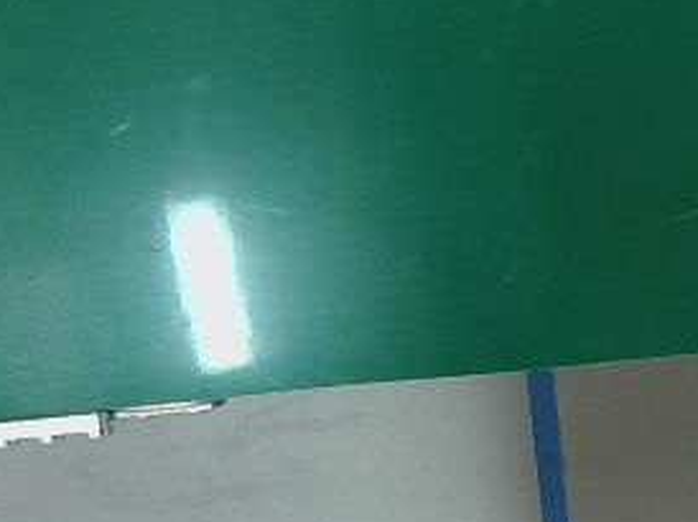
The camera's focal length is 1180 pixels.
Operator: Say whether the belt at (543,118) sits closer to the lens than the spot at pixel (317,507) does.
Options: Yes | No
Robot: Yes
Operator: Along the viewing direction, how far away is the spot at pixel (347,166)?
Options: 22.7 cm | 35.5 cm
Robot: 35.5 cm
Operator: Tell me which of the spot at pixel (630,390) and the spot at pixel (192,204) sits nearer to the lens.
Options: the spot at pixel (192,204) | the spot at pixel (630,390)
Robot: the spot at pixel (192,204)
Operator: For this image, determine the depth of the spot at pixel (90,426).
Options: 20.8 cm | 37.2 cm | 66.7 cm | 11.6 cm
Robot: 37.2 cm
